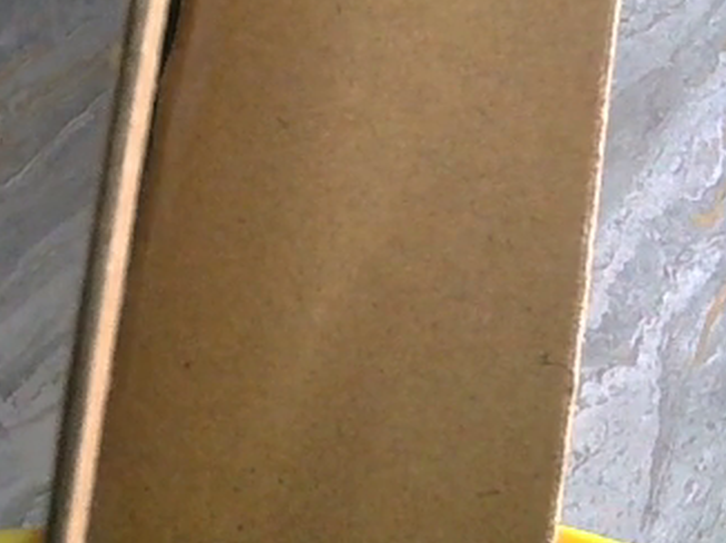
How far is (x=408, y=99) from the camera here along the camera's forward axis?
0.241 feet

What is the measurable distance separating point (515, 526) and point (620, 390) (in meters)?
0.187

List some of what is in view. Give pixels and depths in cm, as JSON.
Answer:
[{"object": "cardboard wall", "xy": [366, 268], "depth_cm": 7.2}]

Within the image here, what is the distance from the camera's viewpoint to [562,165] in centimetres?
7.4

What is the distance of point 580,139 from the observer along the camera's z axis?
0.074m

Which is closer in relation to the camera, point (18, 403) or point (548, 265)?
point (548, 265)

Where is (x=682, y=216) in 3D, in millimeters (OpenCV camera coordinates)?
(89, -16, 259)

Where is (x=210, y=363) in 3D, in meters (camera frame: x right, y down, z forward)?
(-0.012, 0.007, 0.070)

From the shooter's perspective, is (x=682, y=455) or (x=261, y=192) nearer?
(x=261, y=192)

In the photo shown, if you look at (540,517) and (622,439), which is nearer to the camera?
(540,517)

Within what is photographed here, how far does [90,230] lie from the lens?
198 millimetres

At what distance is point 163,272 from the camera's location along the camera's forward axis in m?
0.070

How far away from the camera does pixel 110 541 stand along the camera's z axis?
0.067 meters

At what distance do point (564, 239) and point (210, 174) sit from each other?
1.16 inches

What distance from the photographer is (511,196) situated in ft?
0.242

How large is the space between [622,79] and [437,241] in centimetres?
19.8

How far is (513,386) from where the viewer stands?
73 mm
